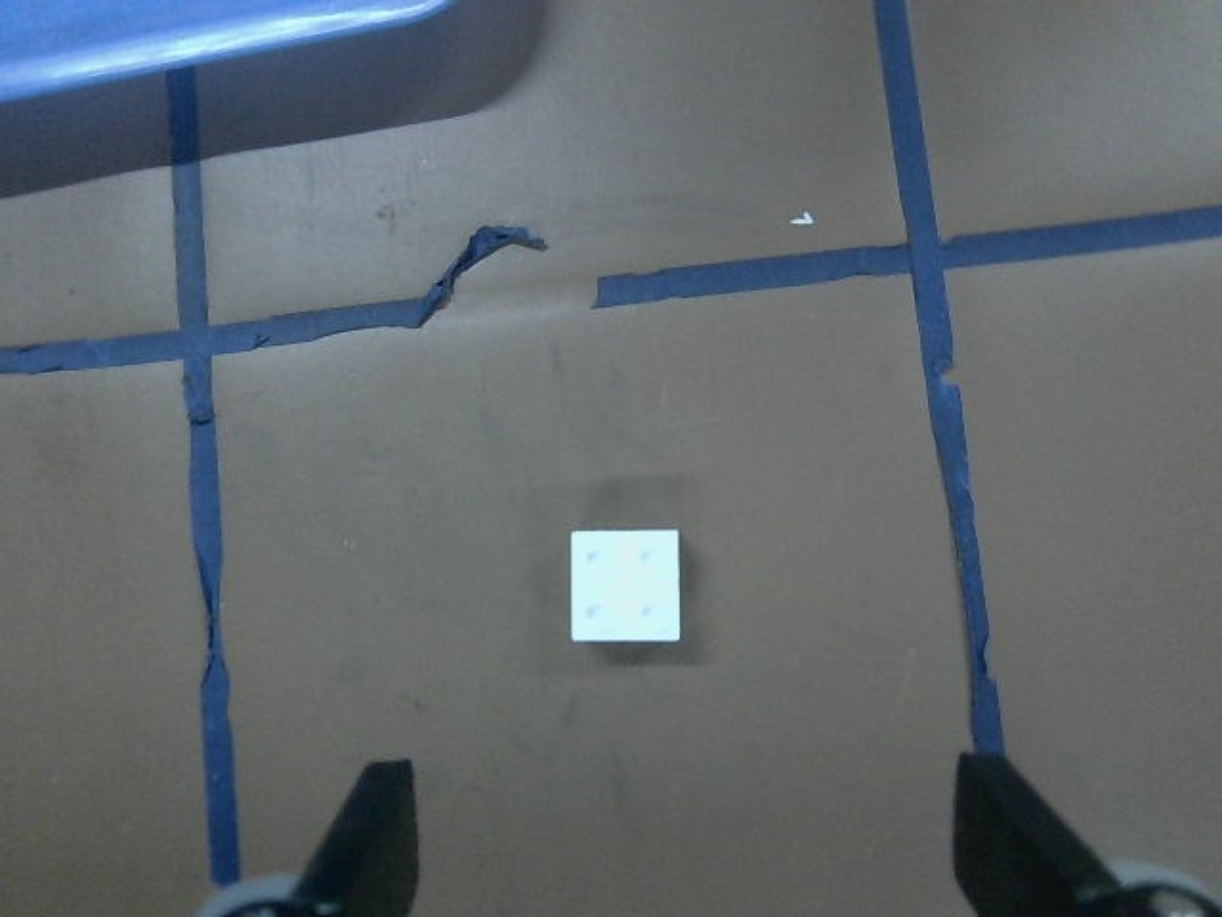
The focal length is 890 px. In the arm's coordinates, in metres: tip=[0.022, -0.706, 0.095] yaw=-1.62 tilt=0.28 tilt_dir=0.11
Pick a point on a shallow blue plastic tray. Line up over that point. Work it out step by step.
Shallow blue plastic tray: pixel (58, 33)
Going straight down, the gripper lands at: (673, 708)
Error right in the image: about -0.208 m
Error up in the image: about 0.233 m
Image right, in the arm's axes = (cos(yaw), sin(yaw)) = (cos(-1.62), sin(-1.62)) = (-0.049, -0.999)
Image up, in the arm's axes = (-sin(yaw), cos(yaw)) = (0.999, -0.049)
Move = error right * image right + error up * image up = -0.208 * (-0.049, -0.999) + 0.233 * (0.999, -0.049) = (0.243, 0.196) m
New position = tip + move = (0.022, -0.706) + (0.243, 0.196) = (0.265, -0.510) m
Distance to move = sqrt(0.243^2 + 0.196^2) = 0.312 m
Lined up before moving (within 0.02 m)? 0.312 >= 0.02, so no
